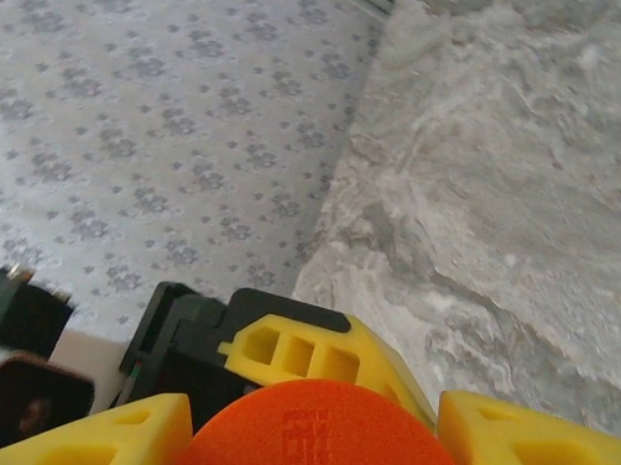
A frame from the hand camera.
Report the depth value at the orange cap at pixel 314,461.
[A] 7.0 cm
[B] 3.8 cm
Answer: [A]
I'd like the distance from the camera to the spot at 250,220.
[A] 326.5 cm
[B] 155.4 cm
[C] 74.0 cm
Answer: [C]
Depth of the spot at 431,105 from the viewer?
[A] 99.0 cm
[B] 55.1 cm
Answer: [B]
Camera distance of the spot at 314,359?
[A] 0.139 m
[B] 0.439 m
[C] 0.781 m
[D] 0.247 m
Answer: [A]
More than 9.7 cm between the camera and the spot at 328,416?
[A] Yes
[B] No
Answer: [B]
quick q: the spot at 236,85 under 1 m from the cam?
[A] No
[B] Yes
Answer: [B]
